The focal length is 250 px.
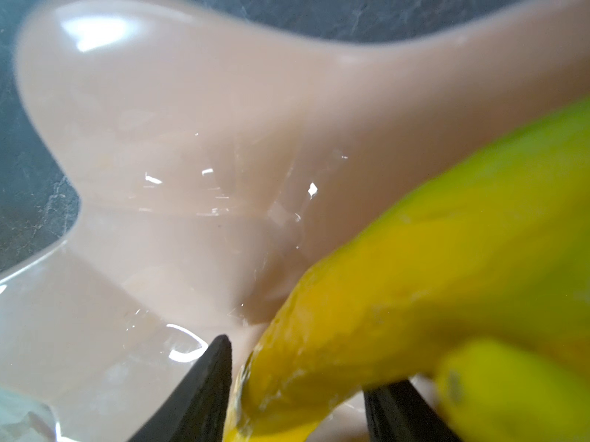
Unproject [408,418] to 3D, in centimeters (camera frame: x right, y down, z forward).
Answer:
(3.2, 5.1, 7.0)

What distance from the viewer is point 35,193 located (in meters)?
0.174

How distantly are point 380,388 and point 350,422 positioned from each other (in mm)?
46

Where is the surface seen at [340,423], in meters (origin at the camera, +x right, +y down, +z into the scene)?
(0.021, 0.084, 0.113)

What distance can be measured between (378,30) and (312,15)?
0.075ft

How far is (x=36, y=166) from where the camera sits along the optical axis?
168 mm

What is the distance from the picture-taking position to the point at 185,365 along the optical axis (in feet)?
0.405

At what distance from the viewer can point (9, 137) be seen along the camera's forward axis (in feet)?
0.572

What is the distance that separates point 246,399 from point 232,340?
36mm

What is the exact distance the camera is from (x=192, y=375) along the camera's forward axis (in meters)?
0.080

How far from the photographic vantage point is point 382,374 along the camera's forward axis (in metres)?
0.062

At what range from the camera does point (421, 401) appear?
7.1 cm

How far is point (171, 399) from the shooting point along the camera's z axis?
0.240ft

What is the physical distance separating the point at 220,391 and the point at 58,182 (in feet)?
0.547

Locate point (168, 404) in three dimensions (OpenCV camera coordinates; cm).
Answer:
(-3.6, 4.8, 7.1)

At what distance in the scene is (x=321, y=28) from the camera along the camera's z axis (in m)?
0.081
